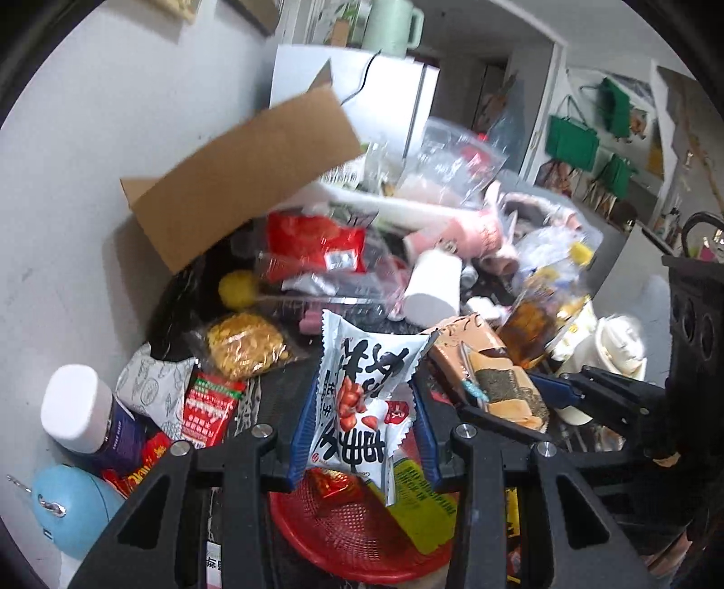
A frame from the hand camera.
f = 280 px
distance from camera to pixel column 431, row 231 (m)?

0.467 m

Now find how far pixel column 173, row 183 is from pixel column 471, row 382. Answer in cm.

27.6 cm

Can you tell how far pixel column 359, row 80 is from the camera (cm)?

61.7 cm

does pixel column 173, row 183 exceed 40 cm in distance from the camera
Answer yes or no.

No

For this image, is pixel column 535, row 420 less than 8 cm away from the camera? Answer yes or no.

No

